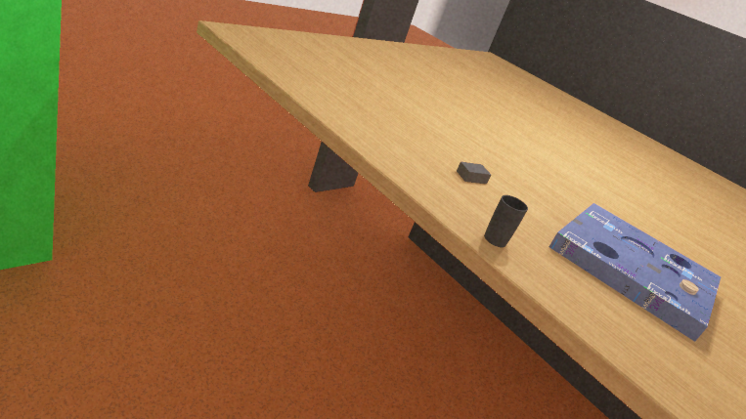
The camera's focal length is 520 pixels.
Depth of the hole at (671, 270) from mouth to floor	0.4 centimeters
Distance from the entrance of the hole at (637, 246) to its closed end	0.4 centimeters
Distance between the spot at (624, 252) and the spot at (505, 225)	21.0 centimeters
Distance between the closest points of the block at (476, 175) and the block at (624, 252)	15.1 centimeters
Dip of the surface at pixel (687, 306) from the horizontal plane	0°
